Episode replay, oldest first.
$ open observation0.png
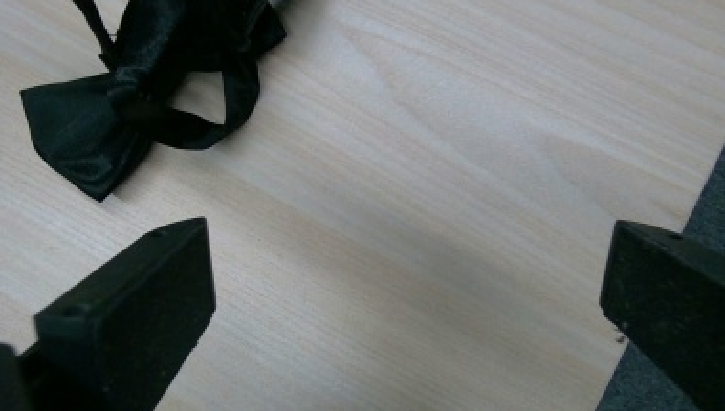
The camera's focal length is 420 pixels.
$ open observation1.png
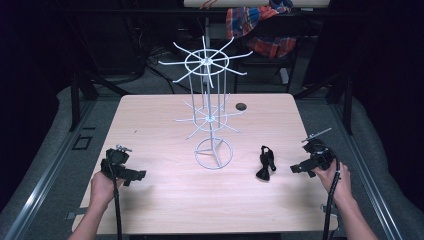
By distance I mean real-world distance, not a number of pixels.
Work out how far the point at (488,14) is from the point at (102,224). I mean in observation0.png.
16.6 centimetres

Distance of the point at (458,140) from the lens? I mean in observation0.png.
15.1 centimetres

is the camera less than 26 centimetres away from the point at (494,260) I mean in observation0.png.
yes

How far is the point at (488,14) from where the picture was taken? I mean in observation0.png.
15.5 centimetres

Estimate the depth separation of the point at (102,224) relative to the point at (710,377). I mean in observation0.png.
9.3 centimetres

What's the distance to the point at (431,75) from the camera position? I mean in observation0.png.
15.4 centimetres

